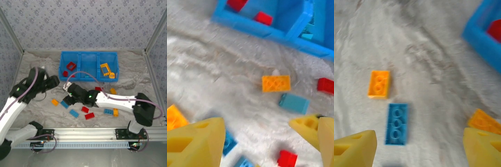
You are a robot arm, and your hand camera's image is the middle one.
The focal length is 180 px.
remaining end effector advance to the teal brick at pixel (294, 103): 22.7 cm
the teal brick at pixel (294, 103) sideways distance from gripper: right by 4.9 cm
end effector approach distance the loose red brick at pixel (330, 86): 29.9 cm
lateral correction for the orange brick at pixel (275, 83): right
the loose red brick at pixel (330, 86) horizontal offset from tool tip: right by 14.4 cm
